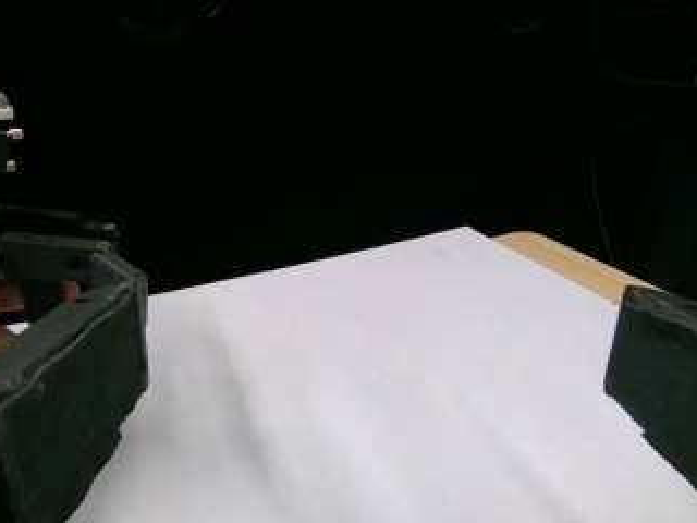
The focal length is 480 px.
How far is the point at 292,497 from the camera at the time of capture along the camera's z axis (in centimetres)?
24.9

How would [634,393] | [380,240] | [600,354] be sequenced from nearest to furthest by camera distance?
[634,393] → [600,354] → [380,240]

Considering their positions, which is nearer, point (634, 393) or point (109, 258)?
point (634, 393)

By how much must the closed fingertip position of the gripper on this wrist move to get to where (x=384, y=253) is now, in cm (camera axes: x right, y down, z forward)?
(3.4, -1.5, 40.2)

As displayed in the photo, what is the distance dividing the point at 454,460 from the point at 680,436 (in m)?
0.215

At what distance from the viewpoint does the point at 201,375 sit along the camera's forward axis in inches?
13.26

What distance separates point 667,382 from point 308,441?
23.9 cm

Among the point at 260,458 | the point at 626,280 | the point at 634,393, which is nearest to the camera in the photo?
the point at 634,393

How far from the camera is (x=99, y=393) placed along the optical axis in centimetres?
6.3

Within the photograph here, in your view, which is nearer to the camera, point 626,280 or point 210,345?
point 210,345

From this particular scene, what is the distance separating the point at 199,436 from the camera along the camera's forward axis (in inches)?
11.27

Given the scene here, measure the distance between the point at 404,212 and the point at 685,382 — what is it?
1061mm

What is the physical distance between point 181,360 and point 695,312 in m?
0.338

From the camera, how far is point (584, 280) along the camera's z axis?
0.493 metres

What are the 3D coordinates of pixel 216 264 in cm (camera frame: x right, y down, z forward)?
(-27.6, 0.7, 97.9)

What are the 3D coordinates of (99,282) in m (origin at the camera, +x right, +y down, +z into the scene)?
(-0.115, 0.010, 0.213)

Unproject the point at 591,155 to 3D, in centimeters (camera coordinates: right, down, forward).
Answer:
(61.8, -27.0, 123.1)

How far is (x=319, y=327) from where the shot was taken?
1.280 ft

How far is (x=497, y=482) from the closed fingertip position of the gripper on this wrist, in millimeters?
198

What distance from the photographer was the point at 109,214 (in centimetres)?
86.1

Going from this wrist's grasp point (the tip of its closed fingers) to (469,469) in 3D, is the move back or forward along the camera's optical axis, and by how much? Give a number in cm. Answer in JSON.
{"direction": "forward", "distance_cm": 15.2}

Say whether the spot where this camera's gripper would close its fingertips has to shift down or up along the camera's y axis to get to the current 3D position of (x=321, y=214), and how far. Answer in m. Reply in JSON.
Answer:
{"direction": "up", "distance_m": 0.108}

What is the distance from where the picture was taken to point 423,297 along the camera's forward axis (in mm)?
433

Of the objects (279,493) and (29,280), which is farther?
(279,493)

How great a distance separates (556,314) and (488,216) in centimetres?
86.4

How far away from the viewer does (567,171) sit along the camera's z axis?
124.0cm

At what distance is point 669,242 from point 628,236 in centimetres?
9.3
